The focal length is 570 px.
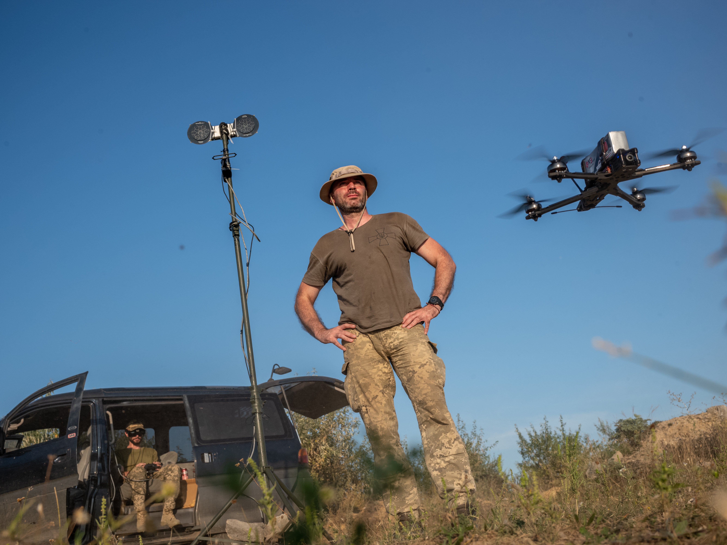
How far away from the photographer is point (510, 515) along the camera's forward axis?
8.21ft

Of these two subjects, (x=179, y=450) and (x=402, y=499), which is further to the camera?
(x=179, y=450)

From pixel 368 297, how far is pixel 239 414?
2.96 m

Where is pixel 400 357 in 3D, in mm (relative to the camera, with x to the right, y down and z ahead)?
(229, 523, 3453)

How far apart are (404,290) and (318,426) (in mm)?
7423

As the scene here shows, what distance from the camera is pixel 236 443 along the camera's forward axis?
563cm

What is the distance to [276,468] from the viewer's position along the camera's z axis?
17.9ft

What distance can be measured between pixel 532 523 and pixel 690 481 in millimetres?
1344

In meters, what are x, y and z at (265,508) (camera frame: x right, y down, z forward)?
(-0.25, 0.60, 1.43)

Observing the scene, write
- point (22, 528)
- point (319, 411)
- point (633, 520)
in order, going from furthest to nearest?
point (319, 411) > point (633, 520) > point (22, 528)

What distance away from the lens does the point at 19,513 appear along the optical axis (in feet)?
3.11

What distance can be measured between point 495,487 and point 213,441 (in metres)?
3.61

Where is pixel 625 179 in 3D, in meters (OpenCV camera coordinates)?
(5.08, -1.80, 10.95)

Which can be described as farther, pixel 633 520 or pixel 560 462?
pixel 560 462

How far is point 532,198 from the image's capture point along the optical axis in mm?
11508

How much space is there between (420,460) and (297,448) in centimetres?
468

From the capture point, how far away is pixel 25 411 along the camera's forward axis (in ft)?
18.3

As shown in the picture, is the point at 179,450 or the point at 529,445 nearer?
the point at 179,450

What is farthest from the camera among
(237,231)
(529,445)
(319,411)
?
(529,445)

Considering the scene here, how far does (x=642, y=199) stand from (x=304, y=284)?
10.1 metres

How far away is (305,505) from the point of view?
1.31 metres

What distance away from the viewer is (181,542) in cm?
543

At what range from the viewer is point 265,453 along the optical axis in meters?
3.33
